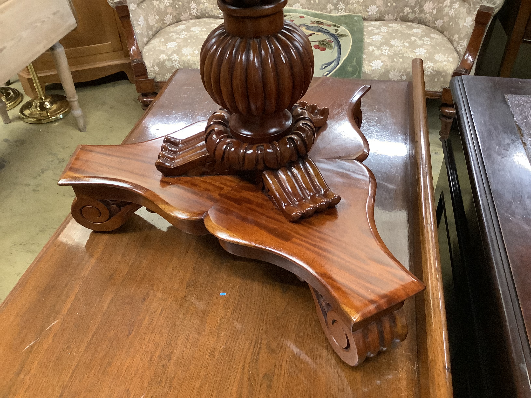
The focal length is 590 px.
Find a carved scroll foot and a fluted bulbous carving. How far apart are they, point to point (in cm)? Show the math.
Carved scroll foot: pixel (361, 336), depth ≈ 96.0 cm
Fluted bulbous carving: pixel (257, 70), depth ≈ 98.2 cm
Difference in the image plane ≈ 47.2 cm
Depth difference = 98.2 − 96.0 = 2.2 cm
Straight-line distance = √(difference in the image plane² + depth difference²) = √(47.2² + 2.2²) = 47.3 cm
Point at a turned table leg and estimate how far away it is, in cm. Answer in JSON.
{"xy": [68, 82], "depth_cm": 231.4}
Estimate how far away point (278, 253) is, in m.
0.998
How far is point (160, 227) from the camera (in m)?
1.226
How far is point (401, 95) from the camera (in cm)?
151.3
